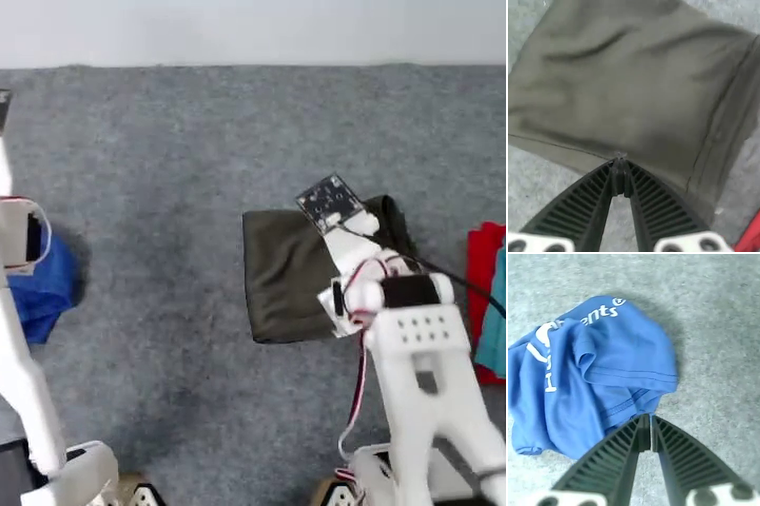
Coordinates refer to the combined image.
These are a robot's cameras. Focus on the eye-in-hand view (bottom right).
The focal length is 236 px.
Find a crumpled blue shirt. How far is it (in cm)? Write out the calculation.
Position in the image: (590, 374)
Edges: (514, 420), (662, 329)
Span in the image = √((662 - 514)² + (420 - 329)²) = 174 px
Actual span ≈ 17.8 cm
Depth = focal length · actual span / span in the image = 236 · 17.8 / 174 = 24.1 cm
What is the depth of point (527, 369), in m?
0.24
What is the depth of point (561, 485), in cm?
8.0
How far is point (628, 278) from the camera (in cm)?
26.7
